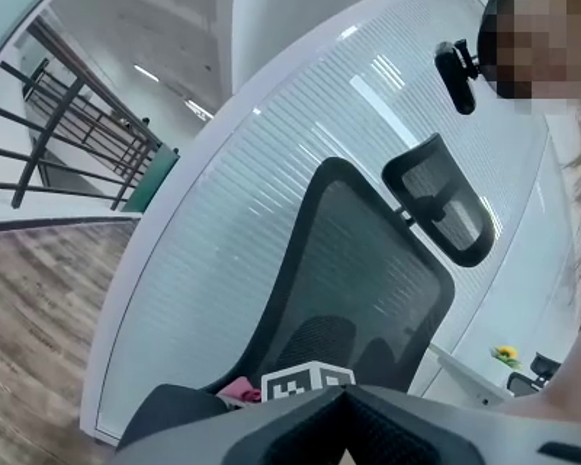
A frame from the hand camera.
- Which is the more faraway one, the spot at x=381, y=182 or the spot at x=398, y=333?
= spot at x=381, y=182
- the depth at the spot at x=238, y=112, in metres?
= 0.460
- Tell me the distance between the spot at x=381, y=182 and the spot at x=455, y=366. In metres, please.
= 0.520
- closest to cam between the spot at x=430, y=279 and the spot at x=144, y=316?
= spot at x=144, y=316
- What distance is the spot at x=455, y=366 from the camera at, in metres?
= 0.361
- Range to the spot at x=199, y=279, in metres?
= 0.479
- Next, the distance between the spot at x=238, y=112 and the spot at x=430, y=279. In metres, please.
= 0.633
